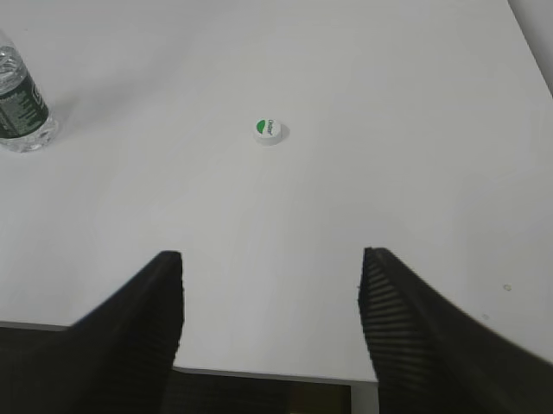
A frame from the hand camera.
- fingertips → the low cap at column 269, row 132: 13in.
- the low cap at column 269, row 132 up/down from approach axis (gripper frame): Down by 2in.
